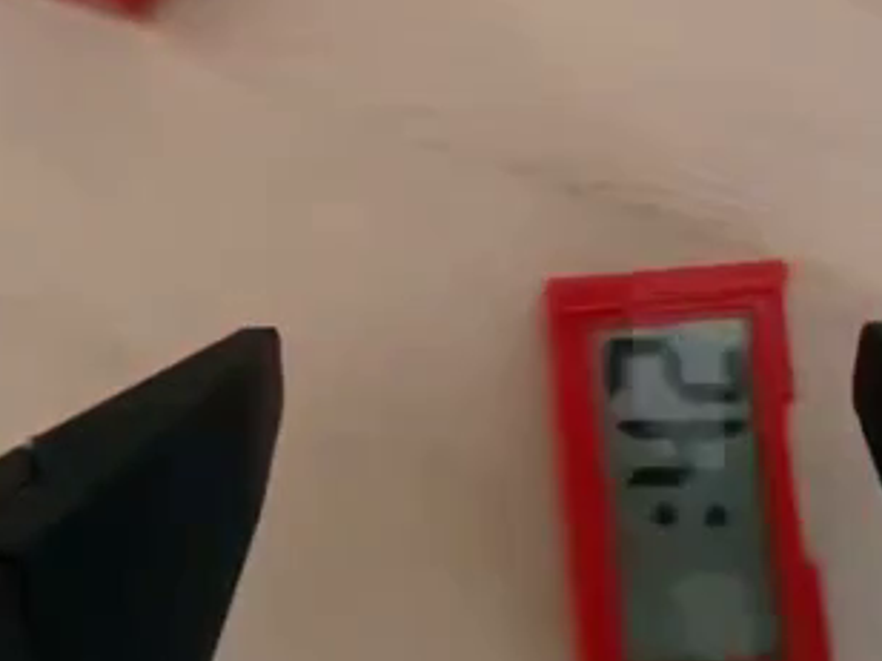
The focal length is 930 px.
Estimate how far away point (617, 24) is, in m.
0.148
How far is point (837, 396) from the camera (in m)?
0.139
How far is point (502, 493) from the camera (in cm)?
13.9
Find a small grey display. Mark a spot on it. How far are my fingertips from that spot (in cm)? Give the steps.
Where the fingertips would meet: pixel (582, 370), depth ≈ 10.9 cm
Small grey display: pixel (703, 619), depth ≈ 12.3 cm
Ahead = object depth − fingertip depth = 12.3 − 10.9 = 1.4 cm
Right of the fingertips ≈ 1.8 cm
Down from the fingertips ≈ 3.6 cm
Total distance = √(ahead² + right² + down²) = √(1.4² + 1.8² + 3.6²) = 4.3 cm
